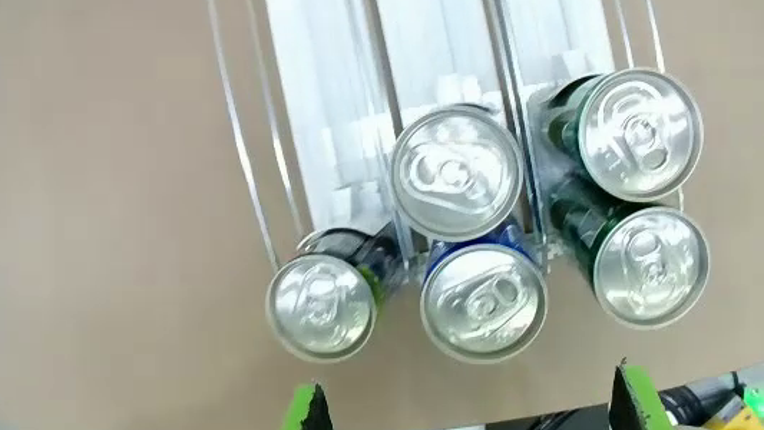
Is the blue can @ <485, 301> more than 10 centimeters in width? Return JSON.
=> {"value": false}
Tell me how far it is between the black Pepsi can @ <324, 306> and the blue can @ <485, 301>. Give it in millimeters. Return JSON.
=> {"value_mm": 74}
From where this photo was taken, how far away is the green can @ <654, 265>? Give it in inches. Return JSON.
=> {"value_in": 8.0}
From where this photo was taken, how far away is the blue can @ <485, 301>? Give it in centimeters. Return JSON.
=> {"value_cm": 21.1}
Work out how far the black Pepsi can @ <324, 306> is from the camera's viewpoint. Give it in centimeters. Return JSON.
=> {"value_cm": 23.2}
